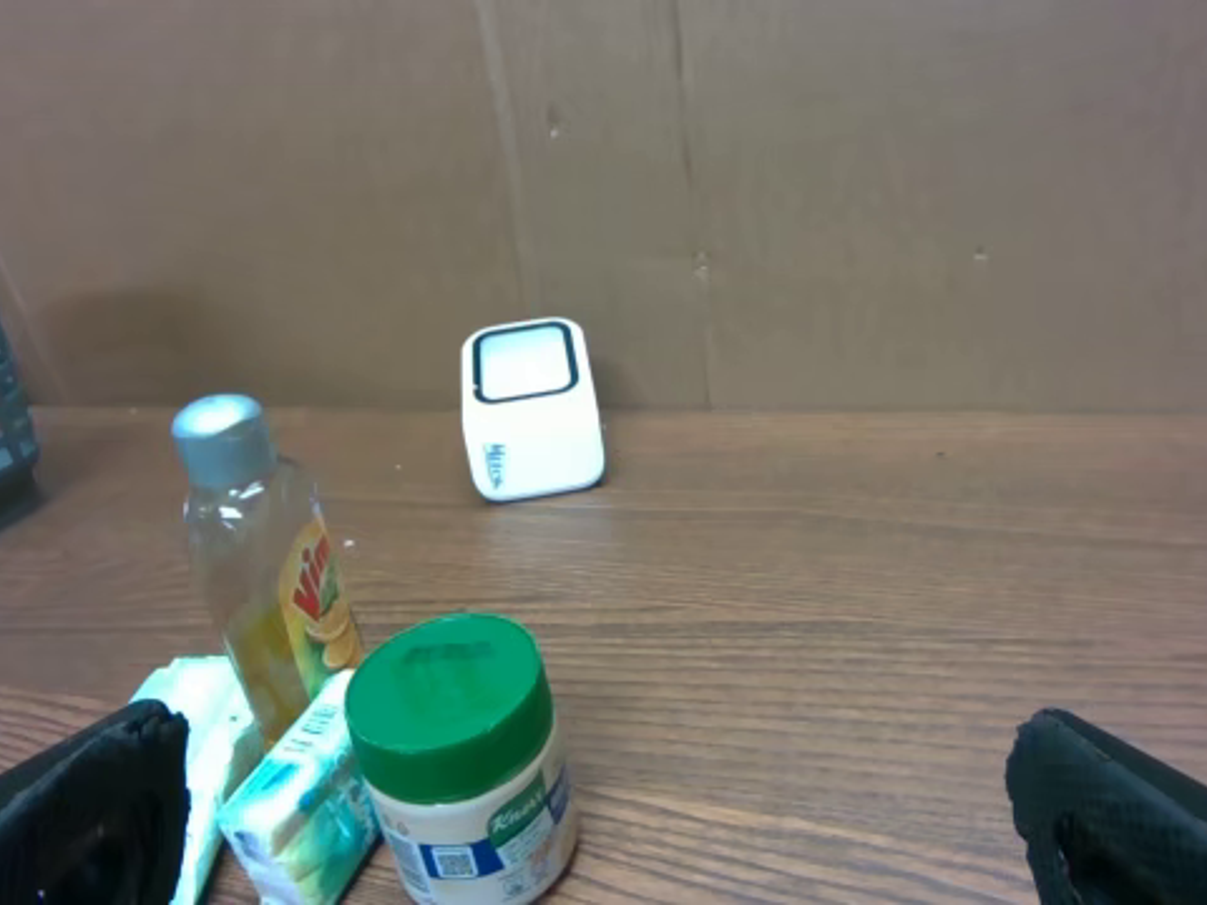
**Question:** From the image, estimate how long the yellow bottle really is. Tell me briefly.
**Answer:** It comes to about 5.0 inches.

**Question:** The jar and the yellow bottle: which of them is farther from the lens? Tell me briefly.
**Answer:** The yellow bottle is deeper.

